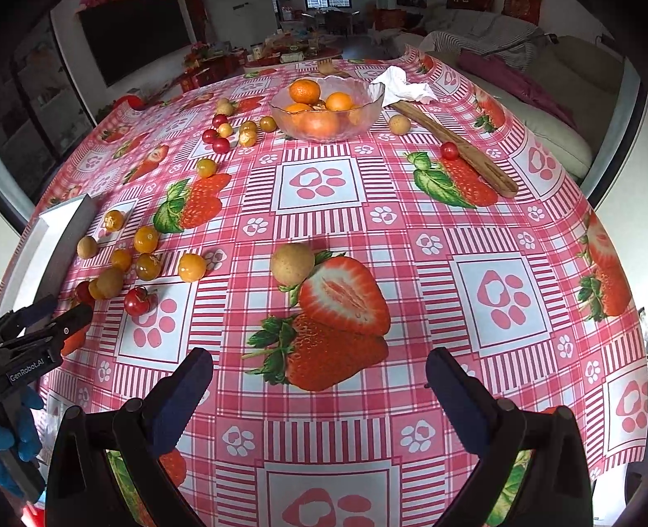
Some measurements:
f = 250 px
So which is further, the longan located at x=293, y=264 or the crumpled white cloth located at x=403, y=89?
The crumpled white cloth

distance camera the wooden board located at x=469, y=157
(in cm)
21.2 centimeters

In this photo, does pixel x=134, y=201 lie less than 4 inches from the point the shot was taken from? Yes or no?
No

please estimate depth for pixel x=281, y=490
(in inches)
3.6 inches

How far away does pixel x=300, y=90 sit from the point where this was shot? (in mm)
242 millimeters

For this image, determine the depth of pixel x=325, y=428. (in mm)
111 millimeters

